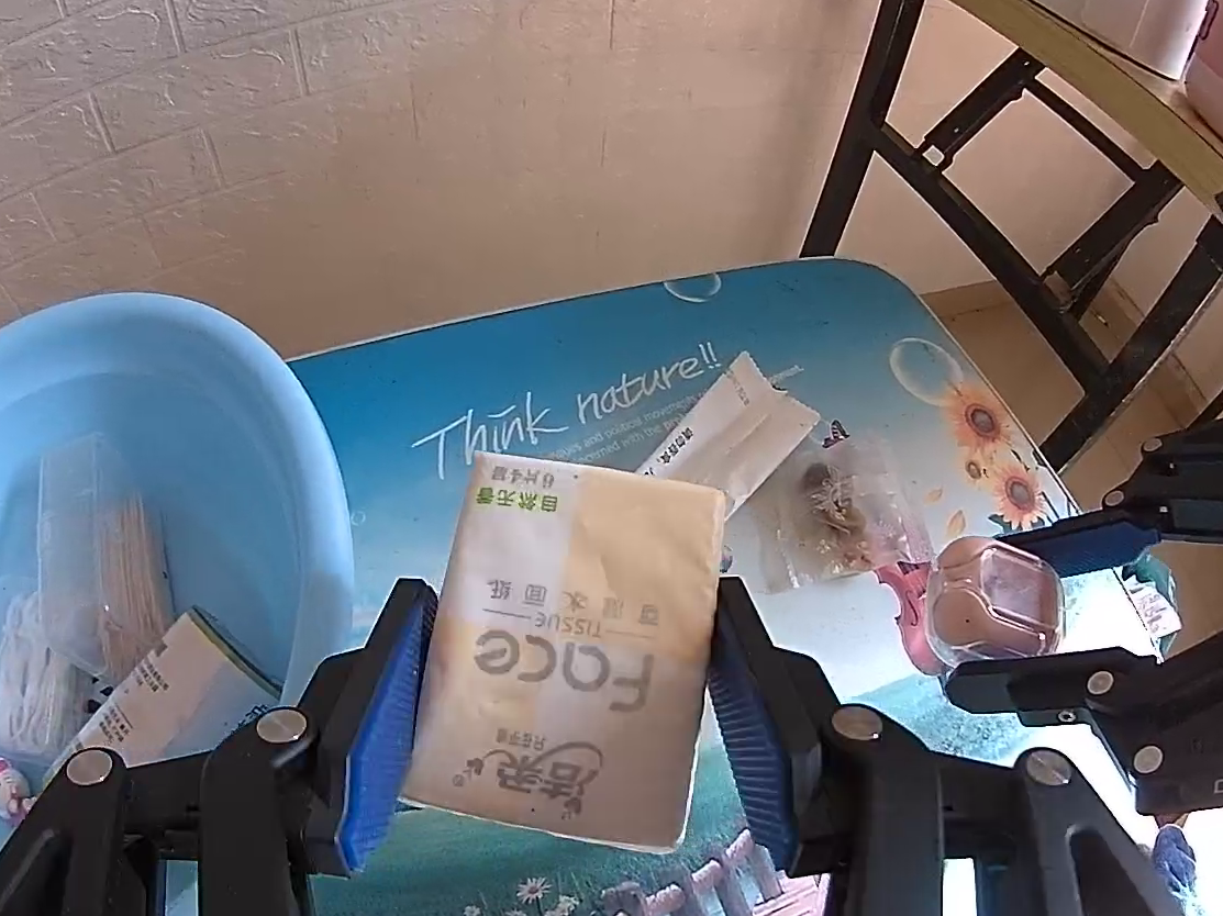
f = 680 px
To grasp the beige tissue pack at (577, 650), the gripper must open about 0.044 metres.
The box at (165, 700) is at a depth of 0.172 metres.
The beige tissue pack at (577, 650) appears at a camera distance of 0.102 metres.
